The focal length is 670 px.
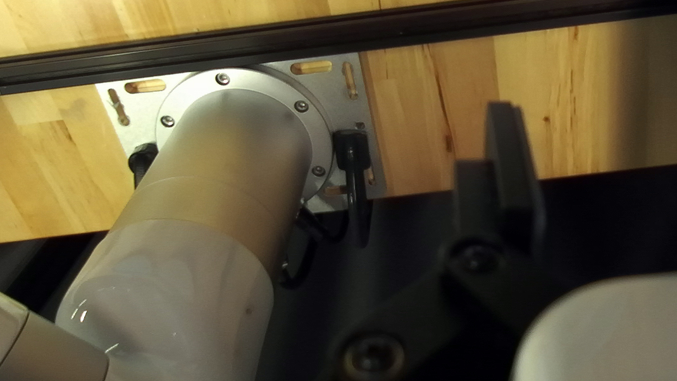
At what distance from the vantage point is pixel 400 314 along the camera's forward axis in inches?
4.00

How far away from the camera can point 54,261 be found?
638mm

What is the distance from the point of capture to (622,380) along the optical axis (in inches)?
2.59

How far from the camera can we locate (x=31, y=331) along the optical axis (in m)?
0.263

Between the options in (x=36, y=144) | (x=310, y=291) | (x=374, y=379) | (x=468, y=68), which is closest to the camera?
(x=374, y=379)

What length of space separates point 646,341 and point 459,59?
0.401m

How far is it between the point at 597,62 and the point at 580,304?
1.342 feet

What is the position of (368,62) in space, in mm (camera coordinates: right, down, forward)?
(21, -89, 460)

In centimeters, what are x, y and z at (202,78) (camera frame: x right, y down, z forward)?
(-9.3, -7.8, 48.0)

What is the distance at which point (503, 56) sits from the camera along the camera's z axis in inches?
17.55

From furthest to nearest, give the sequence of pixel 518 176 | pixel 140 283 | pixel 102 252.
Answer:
pixel 102 252, pixel 140 283, pixel 518 176

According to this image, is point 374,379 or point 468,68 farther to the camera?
point 468,68

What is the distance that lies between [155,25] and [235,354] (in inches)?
9.86

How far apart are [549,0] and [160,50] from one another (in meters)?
0.263

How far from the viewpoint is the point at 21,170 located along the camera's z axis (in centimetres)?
55.5

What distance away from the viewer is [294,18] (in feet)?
1.480

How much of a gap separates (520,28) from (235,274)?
9.44 inches

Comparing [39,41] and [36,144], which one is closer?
[39,41]

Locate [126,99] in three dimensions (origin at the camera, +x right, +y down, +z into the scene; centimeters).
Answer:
(-14.7, -6.5, 49.8)

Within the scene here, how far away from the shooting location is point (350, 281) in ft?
1.875

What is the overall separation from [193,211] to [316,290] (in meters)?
0.241

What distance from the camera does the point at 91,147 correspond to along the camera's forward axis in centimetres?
53.3

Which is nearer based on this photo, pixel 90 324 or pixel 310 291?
pixel 90 324
